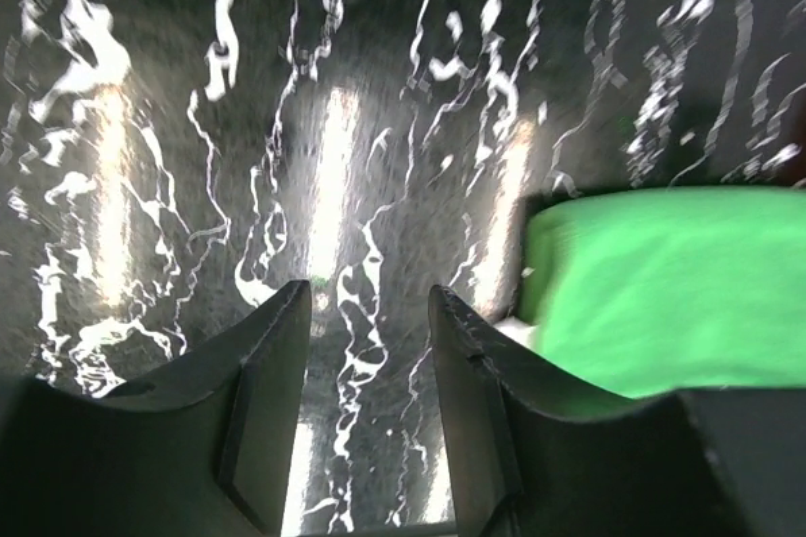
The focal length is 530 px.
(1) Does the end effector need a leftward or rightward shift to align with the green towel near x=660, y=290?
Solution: right
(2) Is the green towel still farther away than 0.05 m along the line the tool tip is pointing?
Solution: Yep.
